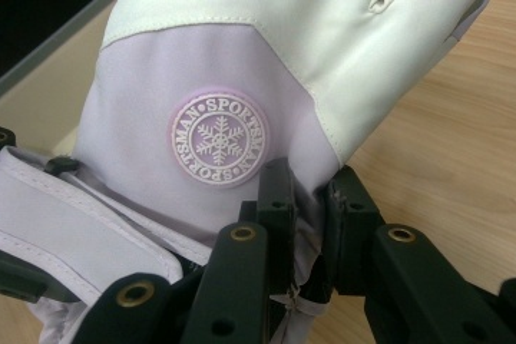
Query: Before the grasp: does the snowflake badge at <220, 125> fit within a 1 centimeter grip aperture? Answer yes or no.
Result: No.
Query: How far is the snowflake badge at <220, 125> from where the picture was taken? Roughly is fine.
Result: 9 centimeters.
